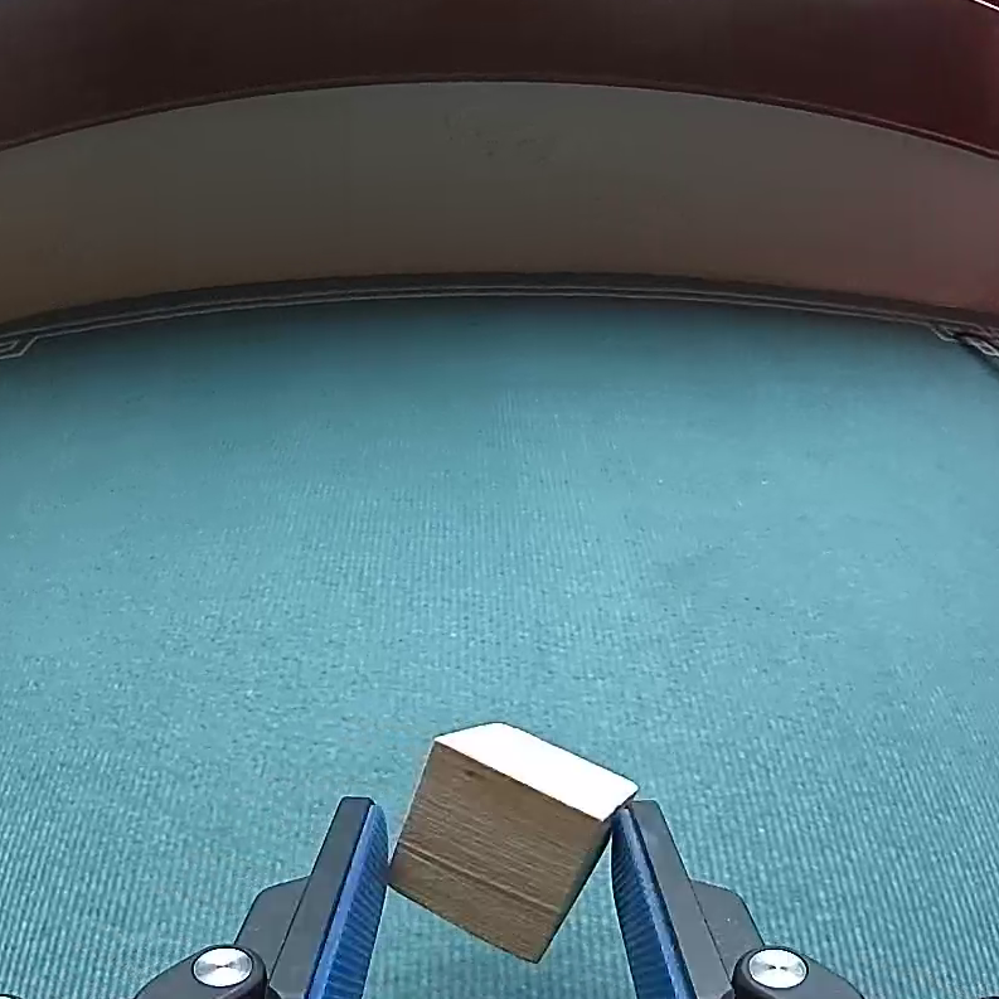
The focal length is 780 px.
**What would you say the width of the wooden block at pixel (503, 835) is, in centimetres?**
About 3.0 cm, judging by the image.

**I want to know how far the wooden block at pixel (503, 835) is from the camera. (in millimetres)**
About 116 mm from the camera.

